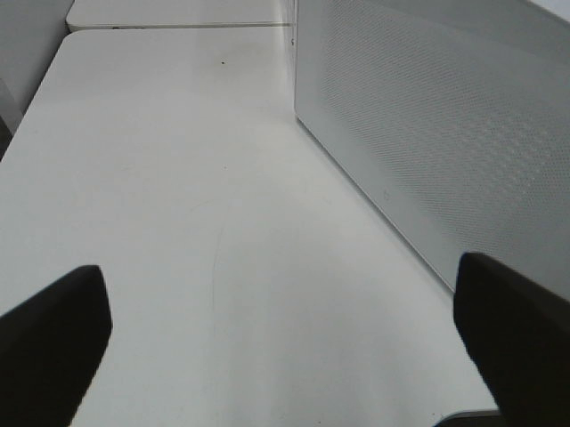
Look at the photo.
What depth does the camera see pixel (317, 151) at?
52.8 cm
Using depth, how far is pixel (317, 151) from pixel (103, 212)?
24.9 cm
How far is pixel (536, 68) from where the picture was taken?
24.7 cm
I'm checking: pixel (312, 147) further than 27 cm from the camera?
yep
